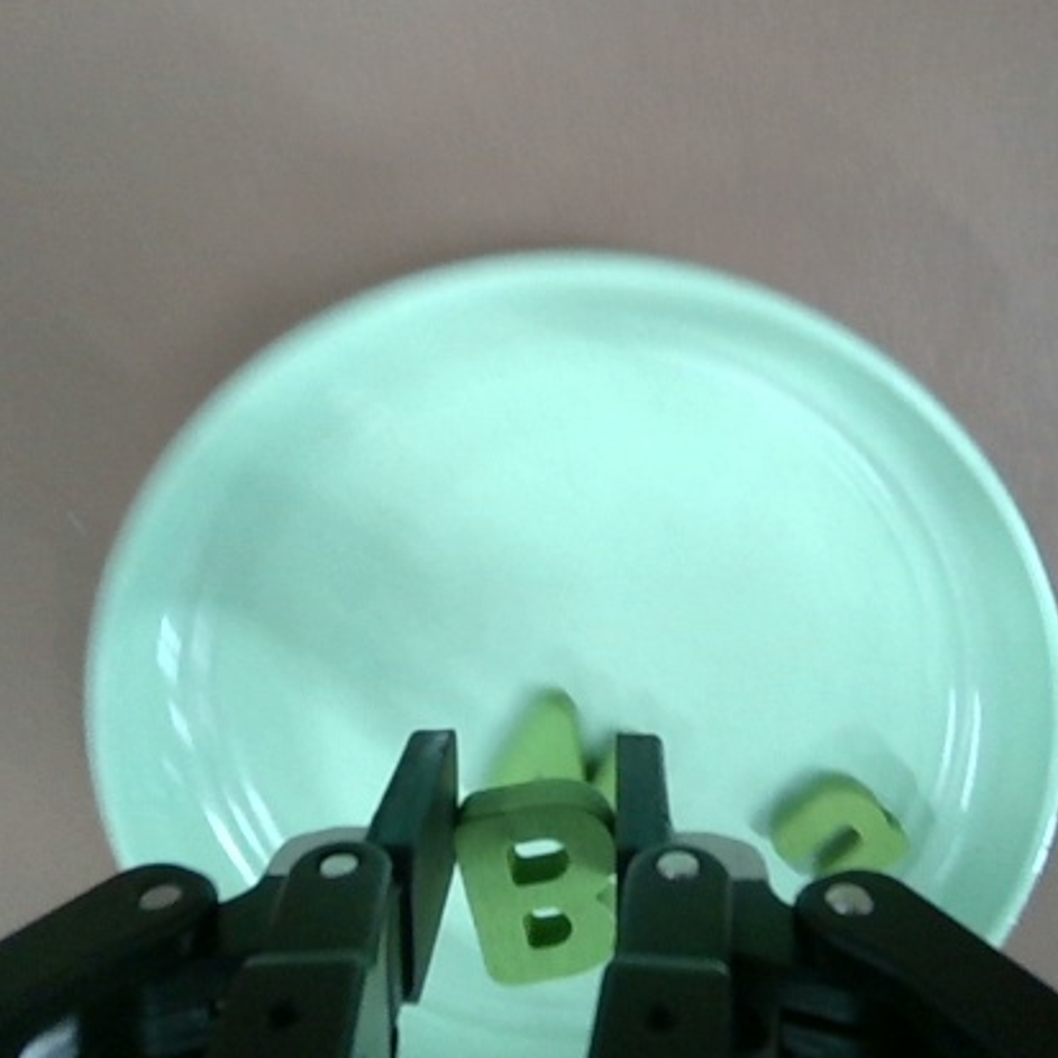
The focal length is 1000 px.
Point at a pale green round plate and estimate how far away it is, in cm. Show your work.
Position in the image: (628, 482)
Endpoints: (113, 555), (1056, 611)
Span in pixels = sqrt((1056 - 113)**2 + (611 - 555)**2) = 945 px
Actual span ~ 18.4 cm
Depth = focal length * actual span / span in pixels = 1000 * 18.4 / 945 = 19.5 cm
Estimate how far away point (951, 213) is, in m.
0.204
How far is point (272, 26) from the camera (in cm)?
19.9
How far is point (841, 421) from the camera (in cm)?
20.0
